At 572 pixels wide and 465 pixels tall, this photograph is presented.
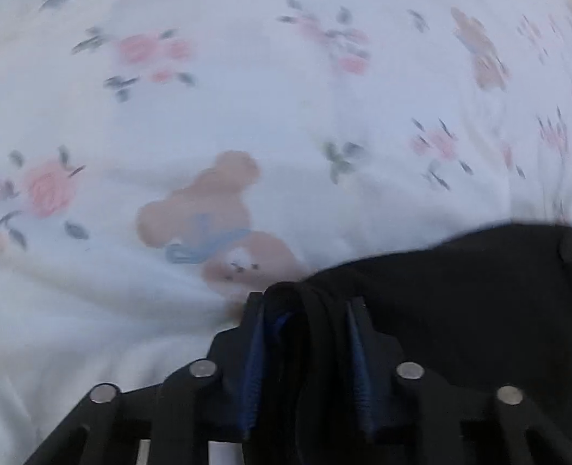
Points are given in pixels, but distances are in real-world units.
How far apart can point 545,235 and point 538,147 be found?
90 mm

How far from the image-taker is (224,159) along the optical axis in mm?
124

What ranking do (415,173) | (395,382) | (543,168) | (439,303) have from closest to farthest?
(395,382) < (439,303) < (415,173) < (543,168)

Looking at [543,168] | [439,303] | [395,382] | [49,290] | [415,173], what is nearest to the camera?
[395,382]

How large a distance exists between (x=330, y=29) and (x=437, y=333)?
0.156m

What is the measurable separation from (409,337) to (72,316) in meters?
0.127

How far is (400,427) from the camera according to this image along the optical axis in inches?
2.50

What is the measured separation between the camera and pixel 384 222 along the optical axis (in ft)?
0.471

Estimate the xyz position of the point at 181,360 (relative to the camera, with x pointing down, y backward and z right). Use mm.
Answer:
(46, -111, -38)

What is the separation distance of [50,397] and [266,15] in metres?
0.189

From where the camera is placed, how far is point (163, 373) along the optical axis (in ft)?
0.354

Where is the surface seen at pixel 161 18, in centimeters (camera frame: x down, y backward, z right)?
(-9.5, -12.1, -5.8)

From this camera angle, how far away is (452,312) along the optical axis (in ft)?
0.431

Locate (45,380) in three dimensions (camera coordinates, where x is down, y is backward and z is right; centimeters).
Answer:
(5.5, -9.0, -8.9)

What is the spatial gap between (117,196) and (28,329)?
0.060 m

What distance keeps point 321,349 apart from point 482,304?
0.088 metres

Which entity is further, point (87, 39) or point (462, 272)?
point (462, 272)

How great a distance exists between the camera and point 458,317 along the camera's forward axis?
0.132m

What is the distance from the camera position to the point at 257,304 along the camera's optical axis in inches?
4.21

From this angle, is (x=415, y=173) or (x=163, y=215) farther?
(x=415, y=173)

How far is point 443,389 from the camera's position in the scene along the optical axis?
67 millimetres

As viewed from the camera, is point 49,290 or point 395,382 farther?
point 49,290

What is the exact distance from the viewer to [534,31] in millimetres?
230
